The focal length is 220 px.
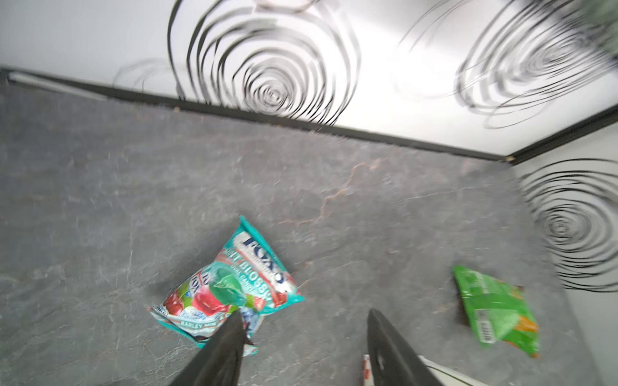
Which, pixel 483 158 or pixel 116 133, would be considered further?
pixel 483 158

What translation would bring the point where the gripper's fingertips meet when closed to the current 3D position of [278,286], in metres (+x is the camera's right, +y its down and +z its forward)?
(-0.035, 0.053, 0.167)

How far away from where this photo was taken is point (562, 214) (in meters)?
0.589

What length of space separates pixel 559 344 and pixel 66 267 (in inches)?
34.60

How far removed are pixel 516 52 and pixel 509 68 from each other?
0.104ft

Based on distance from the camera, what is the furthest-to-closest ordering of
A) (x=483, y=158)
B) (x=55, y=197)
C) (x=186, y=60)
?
(x=483, y=158) > (x=186, y=60) > (x=55, y=197)

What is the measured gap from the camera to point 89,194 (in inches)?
10.85

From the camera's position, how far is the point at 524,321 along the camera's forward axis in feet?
1.201

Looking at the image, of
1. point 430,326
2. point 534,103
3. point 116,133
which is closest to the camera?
point 116,133

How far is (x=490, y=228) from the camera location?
517 millimetres

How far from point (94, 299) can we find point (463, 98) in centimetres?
67.9

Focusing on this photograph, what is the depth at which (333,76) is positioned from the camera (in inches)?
15.22

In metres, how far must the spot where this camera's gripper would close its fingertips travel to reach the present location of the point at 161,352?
0.257

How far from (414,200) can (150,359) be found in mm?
490

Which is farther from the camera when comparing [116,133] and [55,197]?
[116,133]

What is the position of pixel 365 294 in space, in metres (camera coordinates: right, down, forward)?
(0.096, 0.152, 0.355)

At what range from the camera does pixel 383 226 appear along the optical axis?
16.25 inches

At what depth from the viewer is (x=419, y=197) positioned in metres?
0.471

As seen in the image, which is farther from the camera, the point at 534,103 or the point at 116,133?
the point at 534,103

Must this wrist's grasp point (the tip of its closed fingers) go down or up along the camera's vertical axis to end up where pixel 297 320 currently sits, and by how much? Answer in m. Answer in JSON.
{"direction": "down", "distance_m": 0.116}

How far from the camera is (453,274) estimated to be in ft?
1.412

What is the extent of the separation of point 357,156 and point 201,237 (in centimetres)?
31.8

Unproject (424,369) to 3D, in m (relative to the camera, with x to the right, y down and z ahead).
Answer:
(0.034, 0.048, 0.063)

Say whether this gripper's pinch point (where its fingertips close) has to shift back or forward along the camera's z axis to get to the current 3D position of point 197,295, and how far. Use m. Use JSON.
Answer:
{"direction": "forward", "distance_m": 0.138}

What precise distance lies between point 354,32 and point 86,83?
1.375ft

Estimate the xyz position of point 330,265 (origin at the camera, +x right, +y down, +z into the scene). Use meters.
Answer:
(0.038, 0.106, 0.351)

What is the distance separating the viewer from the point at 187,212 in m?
0.307
